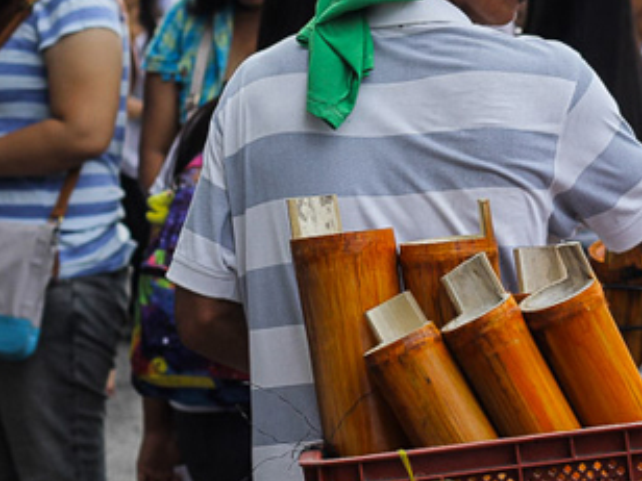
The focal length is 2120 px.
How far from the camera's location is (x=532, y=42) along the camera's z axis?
2.76 m

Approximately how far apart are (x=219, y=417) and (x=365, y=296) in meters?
1.83

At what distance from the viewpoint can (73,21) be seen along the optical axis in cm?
476

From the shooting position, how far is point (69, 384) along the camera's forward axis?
489cm

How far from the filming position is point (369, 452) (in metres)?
2.51

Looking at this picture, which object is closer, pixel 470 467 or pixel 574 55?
pixel 470 467

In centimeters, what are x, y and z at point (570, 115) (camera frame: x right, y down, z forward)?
(32, -16, 273)

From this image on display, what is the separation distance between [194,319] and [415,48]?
1.63ft

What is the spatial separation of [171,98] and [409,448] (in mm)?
2541

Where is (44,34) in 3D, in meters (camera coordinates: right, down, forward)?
(-0.61, -0.46, 4.78)

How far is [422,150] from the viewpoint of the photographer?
271cm

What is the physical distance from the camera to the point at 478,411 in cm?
244

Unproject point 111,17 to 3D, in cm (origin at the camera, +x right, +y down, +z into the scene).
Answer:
(-47, -50, 482)

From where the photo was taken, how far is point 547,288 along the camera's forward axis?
254cm

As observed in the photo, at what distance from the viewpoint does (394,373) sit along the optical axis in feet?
7.93

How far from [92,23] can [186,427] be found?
3.22 feet

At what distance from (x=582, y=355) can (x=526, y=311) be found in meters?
0.09

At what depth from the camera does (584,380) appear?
96.5 inches

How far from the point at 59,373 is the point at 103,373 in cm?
13
